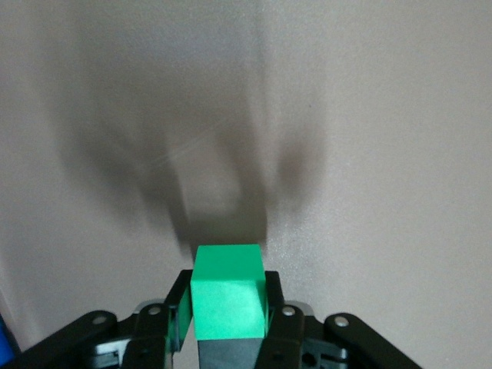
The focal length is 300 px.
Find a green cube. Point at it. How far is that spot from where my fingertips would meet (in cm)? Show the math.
Where the fingertips would meet: pixel (229, 300), depth ≈ 16.4 cm
Green cube: pixel (227, 278), depth ≈ 13.9 cm
Ahead = object depth − fingertip depth = 13.9 − 16.4 = -2.5 cm
Right of the fingertips ≈ 0.1 cm
Down from the fingertips ≈ -2.0 cm
Total distance = √(ahead² + right² + down²) = √((-2.5)² + 0.1² + (-2.0)²) = 3.2 cm
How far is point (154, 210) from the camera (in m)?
0.16
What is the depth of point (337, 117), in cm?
14.3
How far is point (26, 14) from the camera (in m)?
0.13
